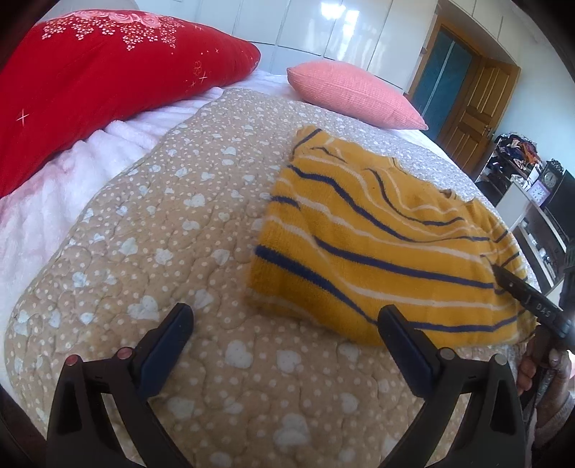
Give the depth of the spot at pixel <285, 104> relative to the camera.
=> 40.5 cm
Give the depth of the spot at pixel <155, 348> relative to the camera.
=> 6.6 cm
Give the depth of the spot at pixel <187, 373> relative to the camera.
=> 8.3 cm
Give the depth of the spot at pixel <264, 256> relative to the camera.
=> 10.1 cm
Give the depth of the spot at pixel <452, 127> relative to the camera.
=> 213.5 cm
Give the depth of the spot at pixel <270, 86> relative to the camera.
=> 67.4 cm
